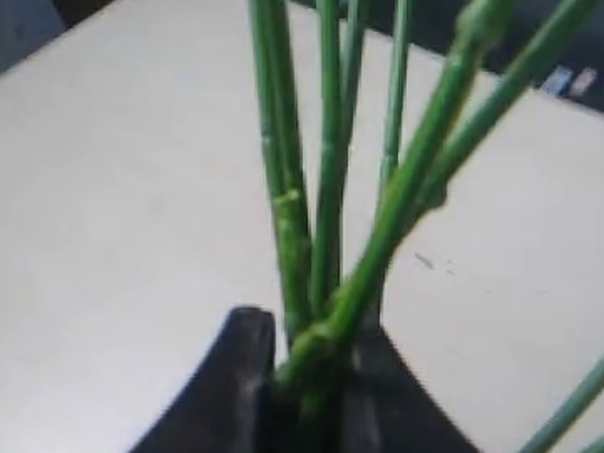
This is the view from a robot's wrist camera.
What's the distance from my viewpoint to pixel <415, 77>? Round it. 23 inches
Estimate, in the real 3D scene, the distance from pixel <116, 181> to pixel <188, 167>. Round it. 2 inches
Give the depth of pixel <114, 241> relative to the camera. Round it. 21 inches
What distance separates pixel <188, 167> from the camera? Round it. 23 inches
